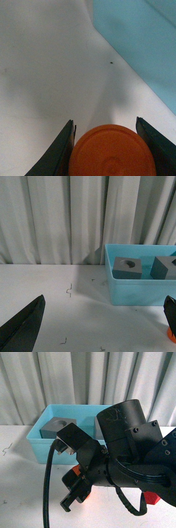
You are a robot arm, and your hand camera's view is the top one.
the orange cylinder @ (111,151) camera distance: 2.9in.
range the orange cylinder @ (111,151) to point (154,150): 0.9in.
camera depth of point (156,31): 4.9in.
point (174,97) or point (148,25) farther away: Point (174,97).
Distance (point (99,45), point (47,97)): 4.1in.
